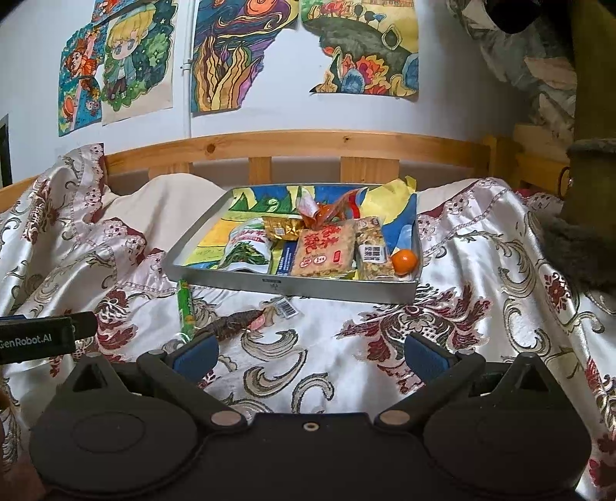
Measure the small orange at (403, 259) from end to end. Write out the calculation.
Real size ≈ 3.1 cm
Edges: (401, 249), (408, 274)
Size in pixels = √((408 − 401)² + (274 − 249)²) = 26 px
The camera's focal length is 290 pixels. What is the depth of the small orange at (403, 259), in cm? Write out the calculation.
Distance = focal length × real size / size in pixels = 290 × 3.1 / 26 = 34.6 cm
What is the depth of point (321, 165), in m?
0.560
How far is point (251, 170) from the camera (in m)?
0.566
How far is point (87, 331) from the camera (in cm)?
14.8
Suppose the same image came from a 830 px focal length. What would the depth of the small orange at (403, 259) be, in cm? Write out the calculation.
Distance = focal length × real size / size in pixels = 830 × 3.1 / 26 = 99.0 cm
